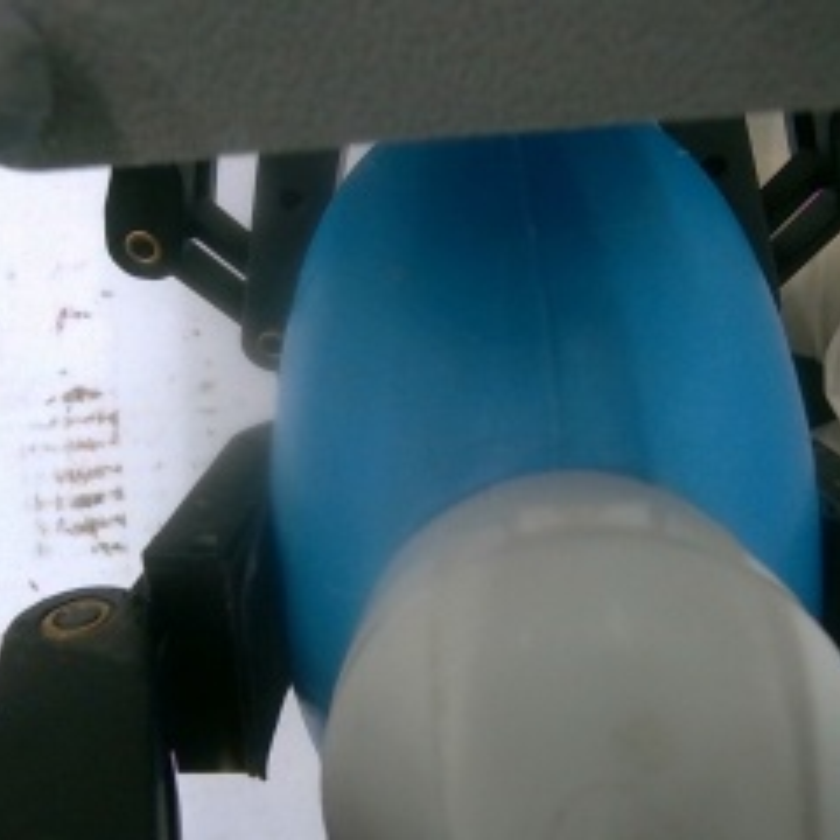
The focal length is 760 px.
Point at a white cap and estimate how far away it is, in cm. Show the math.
Pixel: (596, 691)
Endpoints: (351, 656), (838, 656)
Size in the image = 838 − 351 = 487 px
Physical size ≈ 3.6 cm
Distance = focal length × physical size ÷ size in the image = 760 × 3.6 ÷ 487 = 5.6 cm
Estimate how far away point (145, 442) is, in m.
0.318
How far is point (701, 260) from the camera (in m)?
0.075
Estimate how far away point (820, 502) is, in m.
0.082
